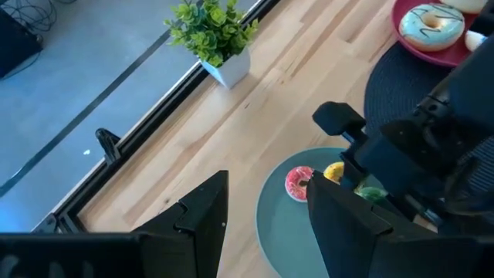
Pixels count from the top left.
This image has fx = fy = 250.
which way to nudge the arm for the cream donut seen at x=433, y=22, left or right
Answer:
right
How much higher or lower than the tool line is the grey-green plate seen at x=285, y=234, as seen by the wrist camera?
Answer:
down by 17.2 cm
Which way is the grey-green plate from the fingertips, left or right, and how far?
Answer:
right by 3.8 cm
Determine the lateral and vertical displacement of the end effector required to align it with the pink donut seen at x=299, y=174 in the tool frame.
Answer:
right by 5.8 cm, down by 10.5 cm
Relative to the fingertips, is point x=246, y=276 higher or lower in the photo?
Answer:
lower
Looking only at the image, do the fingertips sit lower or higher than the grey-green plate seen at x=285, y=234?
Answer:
higher
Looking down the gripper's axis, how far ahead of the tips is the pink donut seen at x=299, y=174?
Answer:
roughly 21.1 cm
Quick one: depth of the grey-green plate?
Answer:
roughly 32.8 cm
